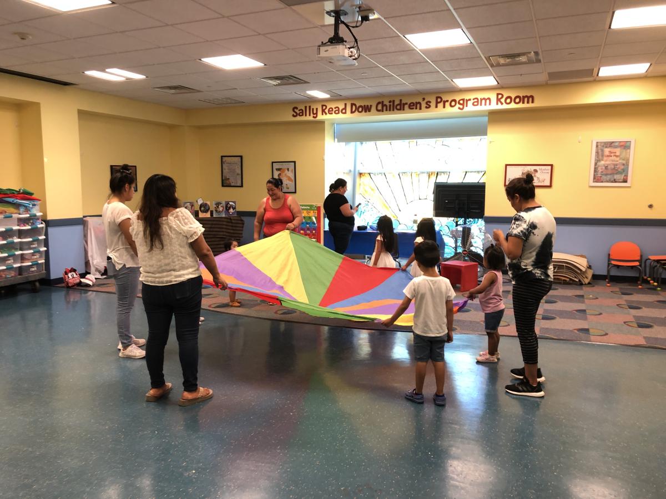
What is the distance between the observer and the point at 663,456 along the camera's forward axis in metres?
2.52

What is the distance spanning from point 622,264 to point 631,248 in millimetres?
305

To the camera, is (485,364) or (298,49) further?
(298,49)

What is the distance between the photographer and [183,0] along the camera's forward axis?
4.00 m

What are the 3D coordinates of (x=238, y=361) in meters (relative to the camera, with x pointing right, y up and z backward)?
(-0.75, -0.89, -3.91)

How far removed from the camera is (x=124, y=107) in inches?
330

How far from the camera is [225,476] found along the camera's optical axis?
233 cm

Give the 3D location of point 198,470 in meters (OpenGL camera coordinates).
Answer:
(-0.66, -1.08, -2.39)

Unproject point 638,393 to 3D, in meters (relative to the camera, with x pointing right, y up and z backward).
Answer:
(2.05, -0.97, -3.28)

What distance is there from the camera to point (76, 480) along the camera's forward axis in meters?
2.31

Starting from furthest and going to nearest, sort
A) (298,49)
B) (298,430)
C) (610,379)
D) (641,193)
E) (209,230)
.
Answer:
(209,230) → (641,193) → (298,49) → (610,379) → (298,430)

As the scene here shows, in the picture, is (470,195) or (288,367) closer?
(288,367)

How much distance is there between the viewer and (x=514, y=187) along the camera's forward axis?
3.11 m

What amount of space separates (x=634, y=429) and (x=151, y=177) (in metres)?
3.18

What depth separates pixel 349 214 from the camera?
6.27 metres

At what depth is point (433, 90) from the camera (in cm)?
782

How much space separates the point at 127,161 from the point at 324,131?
368 centimetres

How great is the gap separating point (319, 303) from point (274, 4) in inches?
99.6

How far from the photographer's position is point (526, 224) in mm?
3047

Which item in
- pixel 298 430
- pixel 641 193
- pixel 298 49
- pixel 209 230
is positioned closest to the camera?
pixel 298 430

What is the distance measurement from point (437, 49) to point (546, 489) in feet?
15.2

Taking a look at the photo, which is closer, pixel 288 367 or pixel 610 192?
pixel 288 367

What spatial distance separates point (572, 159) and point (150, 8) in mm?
6251
